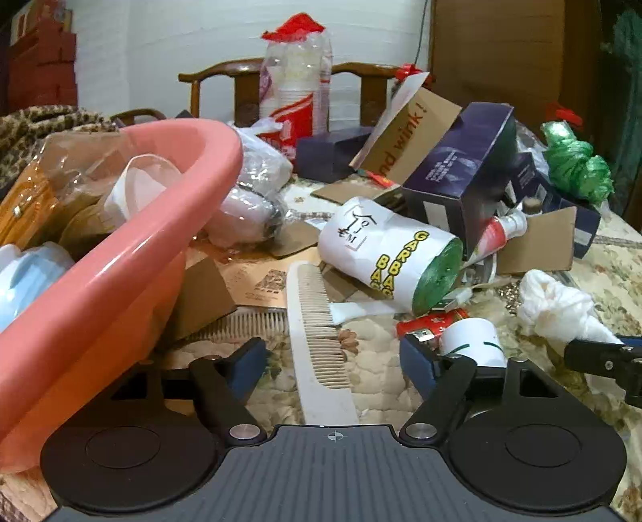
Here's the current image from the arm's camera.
**Question:** Need depth of the big pink plastic tub located at (120, 261) from the camera. Use a full sentence.
**Answer:** The depth of the big pink plastic tub located at (120, 261) is 2.2 inches.

**Question:** what depth is the long white plastic comb located at (317, 341) at
Use a full sentence.
**Answer:** The distance between the lens and the long white plastic comb located at (317, 341) is 6.4 inches.

**Question:** Work out how far the small white round jar located at (474, 341) is from the camera's viewpoint. Use a full sentence.
**Answer:** The picture puts the small white round jar located at (474, 341) at a depth of 5.0 inches.

**Question:** Which has the lower depth value, the surface at (493, 67) or the surface at (147, 188)? Use a full sentence.
**Answer:** Out of the surface at (493, 67) and the surface at (147, 188), closest to the camera is the surface at (147, 188).

**Question:** Is it the case that the surface at (453, 426) is closer to the camera than the surface at (482, 258)? Return a boolean.
**Answer:** true

**Question:** At what distance from the camera does the surface at (514, 119) appear? Use a full sentence.
**Answer:** Looking through the camera, the surface at (514, 119) is about 7.6 inches away.

**Question:** Say which is nearer to the lens: the surface at (231, 114) or the surface at (142, 146). Use a full sentence.
**Answer:** Of the surface at (231, 114) and the surface at (142, 146), the one in front from the camera's view is the surface at (142, 146).

**Question:** Let me check the distance from the big pink plastic tub located at (120, 261) to the small white round jar located at (474, 341). Use a full sentence.
**Answer:** The 3D distance between the big pink plastic tub located at (120, 261) and the small white round jar located at (474, 341) comes to 5.5 inches.

